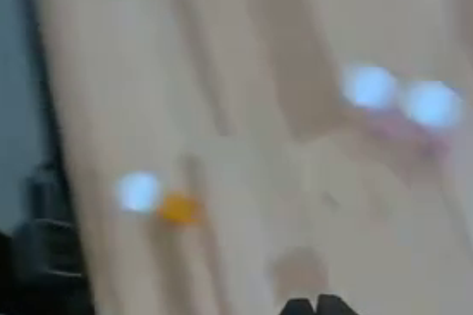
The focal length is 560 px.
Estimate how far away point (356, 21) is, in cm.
40.9
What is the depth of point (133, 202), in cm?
37.3
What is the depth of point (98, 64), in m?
0.486
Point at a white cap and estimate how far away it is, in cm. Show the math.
Position in the image: (430, 102)
Edge pixels: (422, 126), (443, 85)
Apparent size = √((443 - 422)² + (126 - 85)²) = 46 px
True size ≈ 2.7 cm
Distance = focal length · true size / apparent size = 560 · 2.7 / 46 = 32.9 cm
